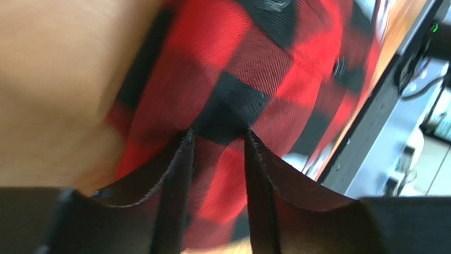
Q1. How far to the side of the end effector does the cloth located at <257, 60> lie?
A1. right 1.8cm

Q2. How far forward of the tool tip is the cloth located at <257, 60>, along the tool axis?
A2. 1.8cm

